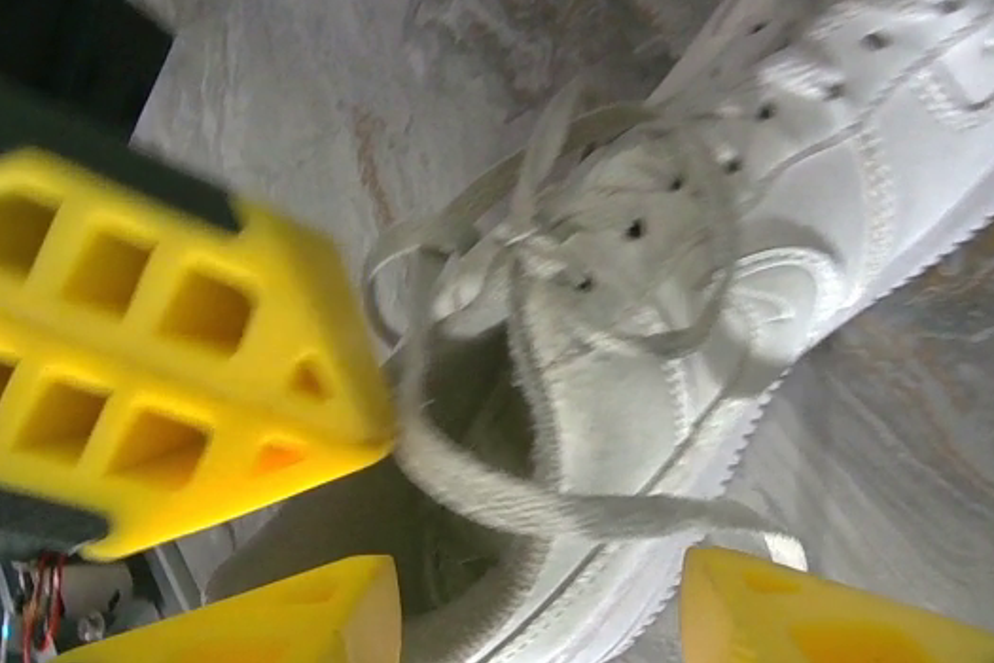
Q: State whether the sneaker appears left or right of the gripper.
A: For the sneaker, it's right.
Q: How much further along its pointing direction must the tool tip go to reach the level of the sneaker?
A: 8.4 cm along the approach axis.
